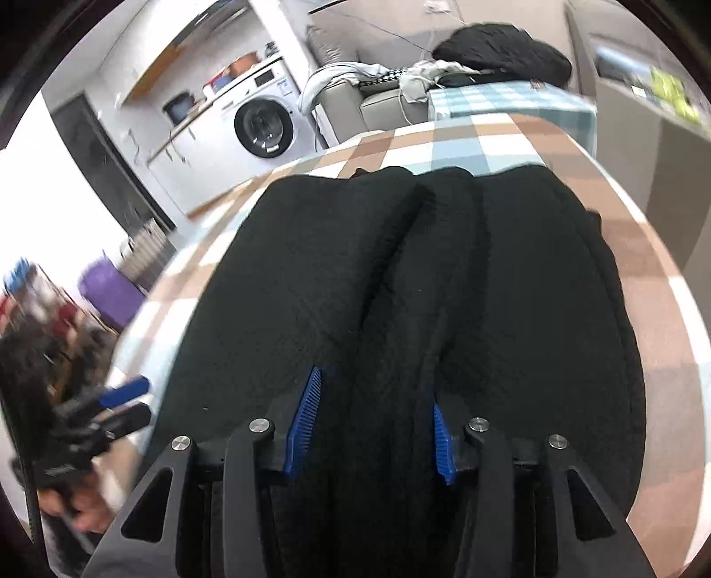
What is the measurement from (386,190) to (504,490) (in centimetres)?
20.6

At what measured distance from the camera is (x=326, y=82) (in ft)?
3.862

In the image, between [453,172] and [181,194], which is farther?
[181,194]

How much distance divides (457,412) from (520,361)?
0.182 ft

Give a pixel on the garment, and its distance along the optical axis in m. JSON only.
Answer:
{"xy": [311, 276], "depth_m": 0.181}

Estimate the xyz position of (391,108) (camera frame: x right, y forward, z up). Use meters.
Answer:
(0.150, 1.276, 1.157)

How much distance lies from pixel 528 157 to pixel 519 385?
300mm

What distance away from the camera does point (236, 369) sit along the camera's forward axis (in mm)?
162

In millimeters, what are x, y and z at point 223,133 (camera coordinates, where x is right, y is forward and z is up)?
(-1185, 1694, 1443)

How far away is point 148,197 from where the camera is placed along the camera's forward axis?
2104 millimetres

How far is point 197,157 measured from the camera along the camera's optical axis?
1.911 m

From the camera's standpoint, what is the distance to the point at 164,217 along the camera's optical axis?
2331 mm

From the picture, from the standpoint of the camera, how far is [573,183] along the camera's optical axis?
205mm

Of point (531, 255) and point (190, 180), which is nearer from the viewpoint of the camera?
point (531, 255)

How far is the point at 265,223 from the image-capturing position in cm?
24.8

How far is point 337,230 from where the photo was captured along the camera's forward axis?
0.197 metres

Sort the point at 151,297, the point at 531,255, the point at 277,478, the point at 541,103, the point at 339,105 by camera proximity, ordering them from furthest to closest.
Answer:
the point at 339,105 → the point at 541,103 → the point at 151,297 → the point at 531,255 → the point at 277,478

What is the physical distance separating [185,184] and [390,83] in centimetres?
224.5
